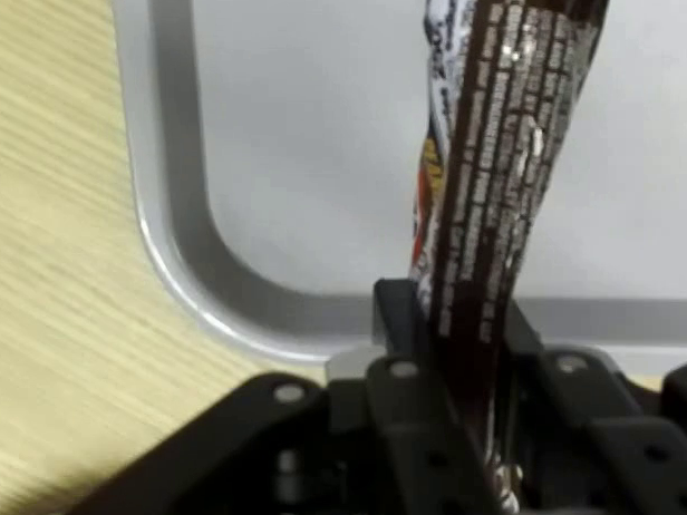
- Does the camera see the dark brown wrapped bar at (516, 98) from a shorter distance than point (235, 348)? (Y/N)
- Y
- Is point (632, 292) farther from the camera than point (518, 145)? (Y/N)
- Y
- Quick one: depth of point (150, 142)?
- Somewhere near 248 mm.
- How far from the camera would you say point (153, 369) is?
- The camera is 298 mm from point (153, 369).
